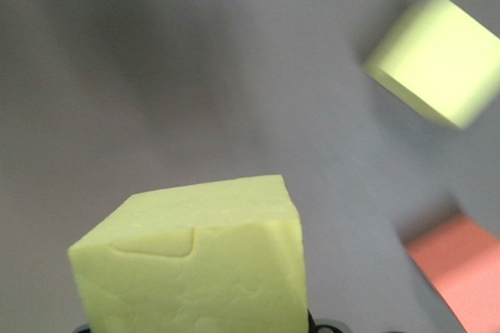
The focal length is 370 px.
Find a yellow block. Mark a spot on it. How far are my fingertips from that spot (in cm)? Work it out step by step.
Where the fingertips would meet: at (217, 295), depth ≈ 16.4 cm
Yellow block: at (440, 61), depth ≈ 24.3 cm
Ahead = object depth − fingertip depth = 24.3 − 16.4 = 7.9 cm
Right of the fingertips ≈ 14.4 cm
Down from the fingertips ≈ -12.8 cm
Straight-line distance = √(ahead² + right² + down²) = √(7.9² + 14.4² + (-12.8)²) = 20.8 cm
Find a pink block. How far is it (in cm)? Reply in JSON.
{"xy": [473, 270], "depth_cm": 27.1}
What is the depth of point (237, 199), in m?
0.12
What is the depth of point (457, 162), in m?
0.31
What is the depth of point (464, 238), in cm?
30.6
